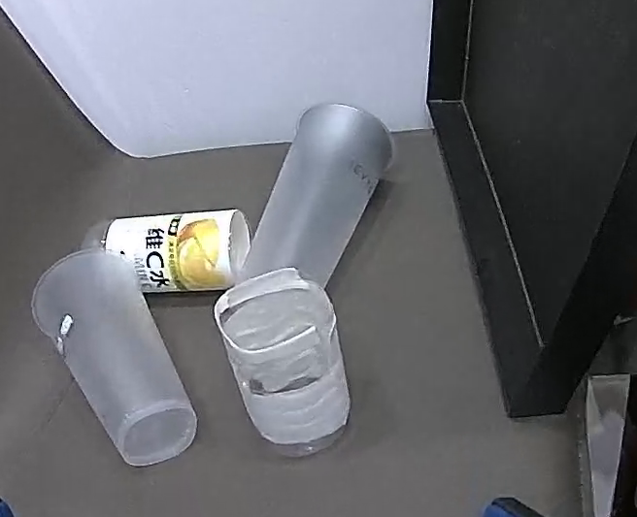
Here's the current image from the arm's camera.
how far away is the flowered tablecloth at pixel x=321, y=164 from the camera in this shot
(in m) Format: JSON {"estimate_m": null}
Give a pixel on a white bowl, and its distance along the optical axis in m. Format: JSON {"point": null, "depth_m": null}
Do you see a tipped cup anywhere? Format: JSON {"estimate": true}
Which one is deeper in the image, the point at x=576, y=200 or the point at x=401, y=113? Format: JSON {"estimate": "point at x=401, y=113"}
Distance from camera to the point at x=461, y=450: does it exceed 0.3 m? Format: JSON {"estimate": true}
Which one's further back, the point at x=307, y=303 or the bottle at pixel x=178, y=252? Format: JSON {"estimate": "bottle at pixel x=178, y=252"}
